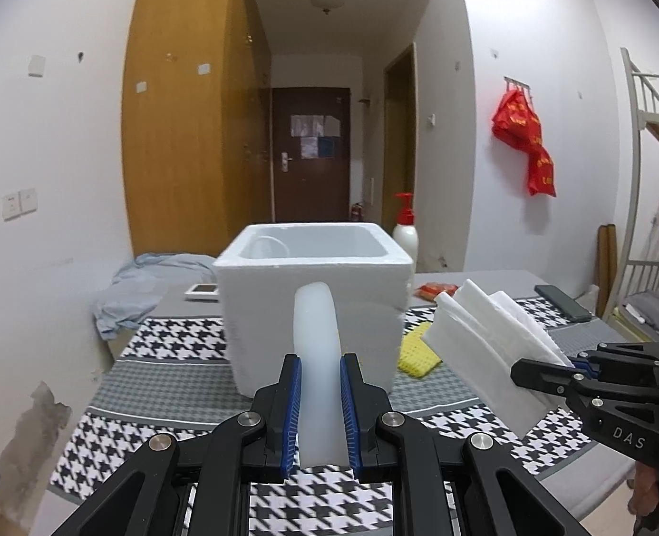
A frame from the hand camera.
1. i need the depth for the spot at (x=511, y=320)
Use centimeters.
Depth: 16.4 cm.
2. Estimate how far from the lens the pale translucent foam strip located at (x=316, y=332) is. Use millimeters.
Approximately 134 mm.
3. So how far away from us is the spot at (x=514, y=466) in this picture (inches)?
I'd estimate 1.9 in.
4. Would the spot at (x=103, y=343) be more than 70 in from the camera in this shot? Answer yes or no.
No
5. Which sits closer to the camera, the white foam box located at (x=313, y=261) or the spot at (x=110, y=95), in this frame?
The nearer one is the white foam box located at (x=313, y=261).
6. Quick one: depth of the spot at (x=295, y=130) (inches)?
140.4 in, roughly.
